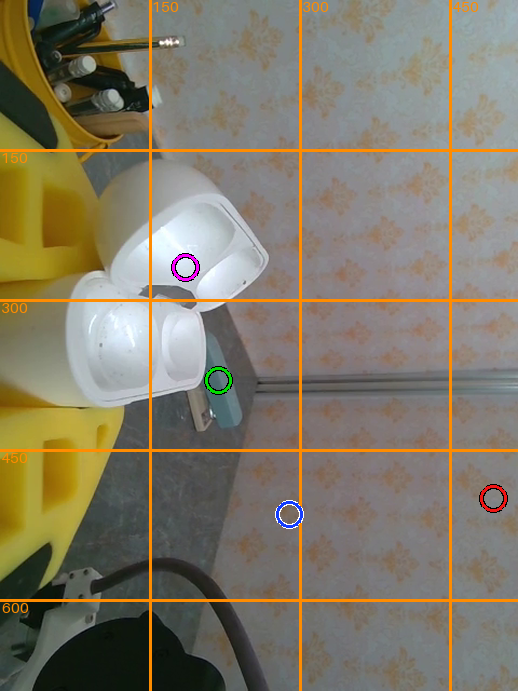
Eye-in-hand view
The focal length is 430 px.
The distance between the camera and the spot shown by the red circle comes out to 68.8 centimetres.
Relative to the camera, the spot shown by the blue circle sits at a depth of 76.0 centimetres.
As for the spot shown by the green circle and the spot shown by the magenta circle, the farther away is the spot shown by the green circle.
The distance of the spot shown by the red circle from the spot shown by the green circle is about 49.3 centimetres.
